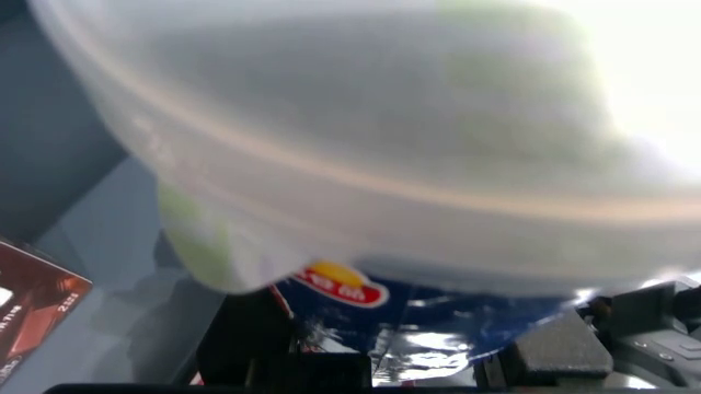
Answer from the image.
For this image, determine the depth of the spot at column 658, row 311. Use centimetres. Answer: 28.3 centimeters from the camera.
The spot at column 61, row 178 and the spot at column 665, row 324: which is further from the camera? Answer: Looks like the spot at column 665, row 324.
Depth estimate for the spot at column 41, row 198, please. Use centimetres. Answer: It's about 23.3 centimeters away.
